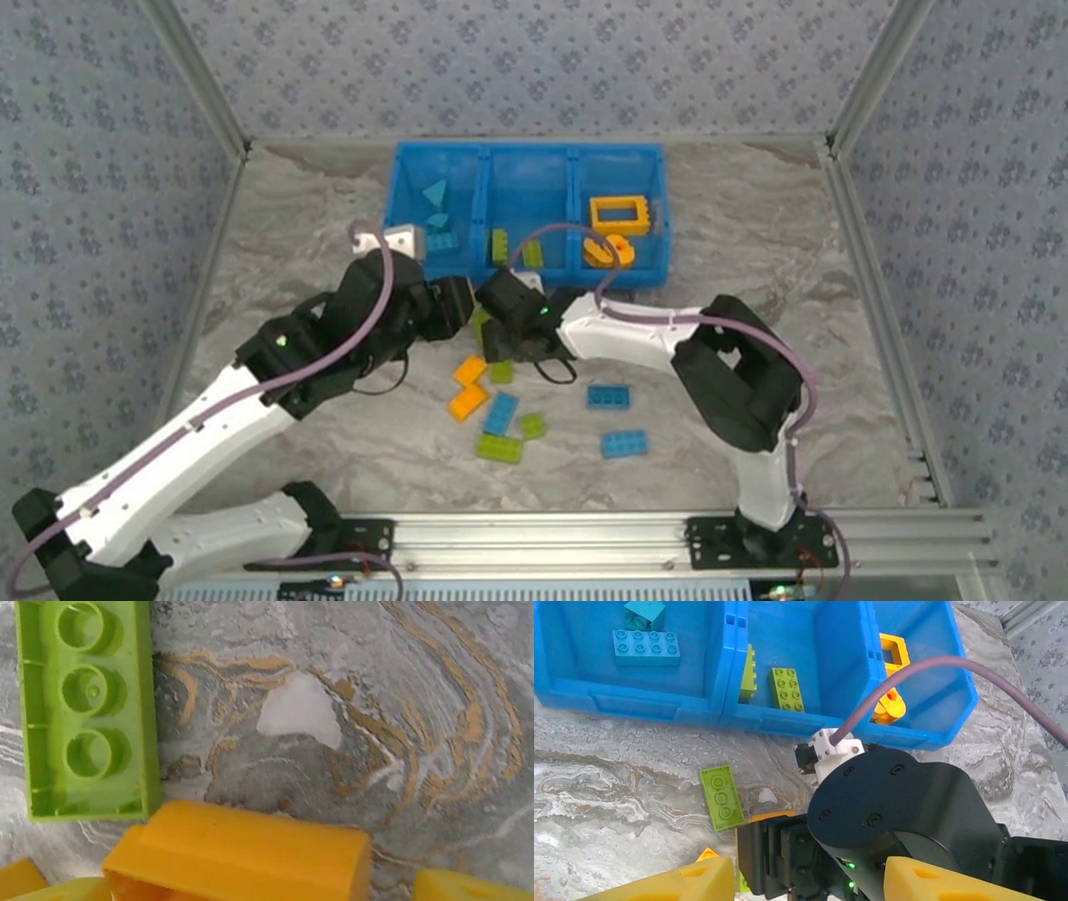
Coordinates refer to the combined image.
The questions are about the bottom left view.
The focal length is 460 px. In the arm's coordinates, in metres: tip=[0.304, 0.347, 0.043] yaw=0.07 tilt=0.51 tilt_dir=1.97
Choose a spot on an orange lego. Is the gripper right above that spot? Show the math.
Orange lego: at (243, 874)
Going straight down, the gripper lands at: (261, 895)
Gap right in the image ≈ -0.003 m
Gap up in the image ≈ 0.005 m
Image right, in the arm's axes = (cos(yaw), sin(yaw)) = (cos(0.07), sin(0.07)) = (0.998, 0.070)
Image up, in the arm's axes = (-sin(yaw), cos(yaw)) = (-0.070, 0.998)
Move = gap right · image right + gap up · image up = -0.003 · (0.998, 0.070) + 0.005 · (-0.070, 0.998) = (-0.003, 0.005) m
Goal = tip + move = (0.304, 0.347) + (-0.003, 0.005) = (0.301, 0.352) m
Length of the move = √((-0.003)² + 0.005²) = 0.006 m
Lined up (within 0.02 m)? 0.006 < 0.02, so yes
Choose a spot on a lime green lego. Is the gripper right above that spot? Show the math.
Lime green lego: at (89, 703)
Going straight down, the gripper lands at: (261, 895)
Gap right in the image ≈ -0.045 m
Gap up in the image ≈ 0.041 m
Image right, in the arm's axes = (cos(yaw), sin(yaw)) = (cos(0.07), sin(0.07)) = (0.998, 0.070)
Image up, in the arm's axes = (-sin(yaw), cos(yaw)) = (-0.070, 0.998)
Move = gap right · image right + gap up · image up = -0.045 · (0.998, 0.070) + 0.041 · (-0.070, 0.998) = (-0.048, 0.038) m
Goal = tip + move = (0.304, 0.347) + (-0.048, 0.038) = (0.256, 0.385) m
Length of the move = √((-0.048)² + 0.038²) = 0.061 m
Lined up (within 0.02 m)? 0.061 ≥ 0.02, so no
